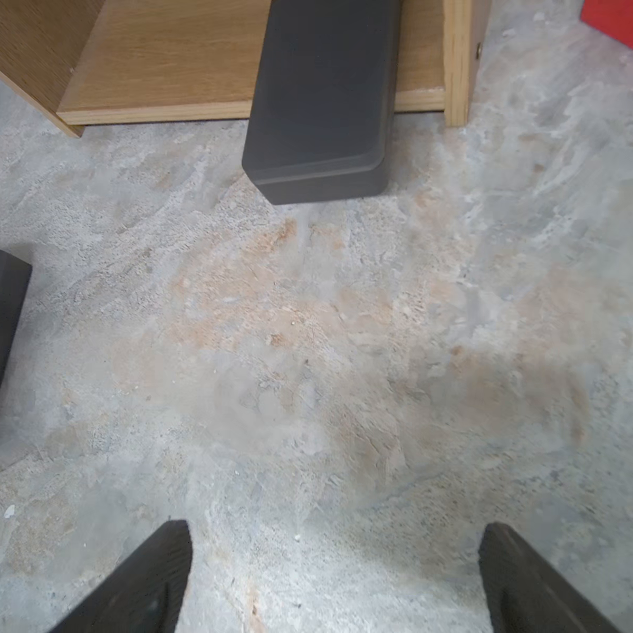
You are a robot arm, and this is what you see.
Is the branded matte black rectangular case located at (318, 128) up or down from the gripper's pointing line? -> up
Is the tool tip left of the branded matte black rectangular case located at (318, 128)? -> no
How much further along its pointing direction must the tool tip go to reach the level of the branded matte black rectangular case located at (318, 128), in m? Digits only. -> 0.133
